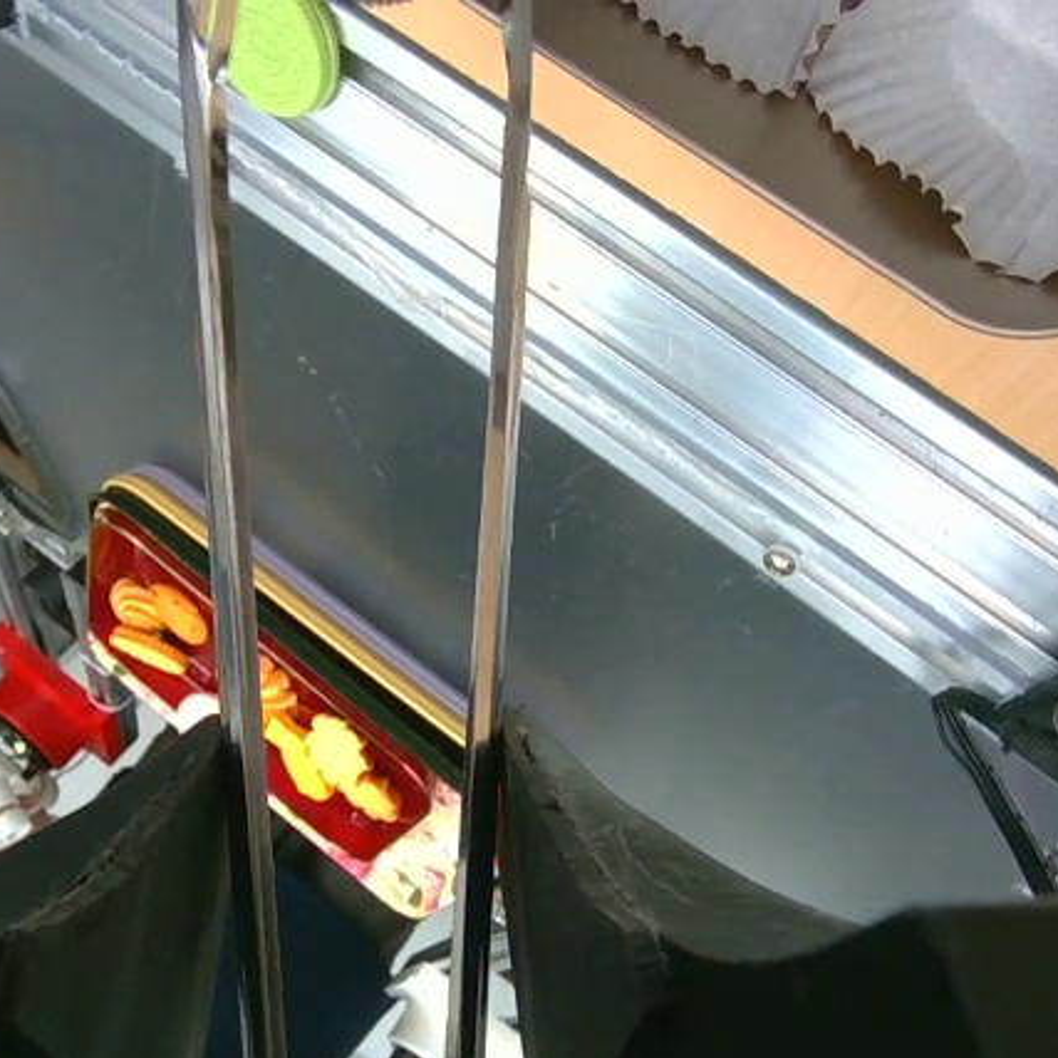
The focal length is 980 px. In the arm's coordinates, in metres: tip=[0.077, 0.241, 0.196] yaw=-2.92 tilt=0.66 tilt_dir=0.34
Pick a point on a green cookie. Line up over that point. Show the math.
Green cookie: pixel (283, 50)
Where the gripper would land: (820, 206)
Offset right in the image ≈ -0.156 m
Offset up in the image ≈ -0.002 m
Image right, in the arm's axes = (cos(yaw), sin(yaw)) = (cos(-2.92), sin(-2.92)) = (-0.976, -0.220)
Image up, in the arm's axes = (-sin(yaw), cos(yaw)) = (0.220, -0.976)
Move = offset right × image right + offset up × image up = -0.156 × (-0.976, -0.220) + (-0.002) × (0.220, -0.976) = (0.152, 0.036) m
Goal = tip + move = (0.077, 0.241) + (0.152, 0.036) = (0.229, 0.277) m
Length of the move = √(0.152² + 0.036²) = 0.156 m
Already lined up (within 0.02 m)? 0.156 ≥ 0.02, so no
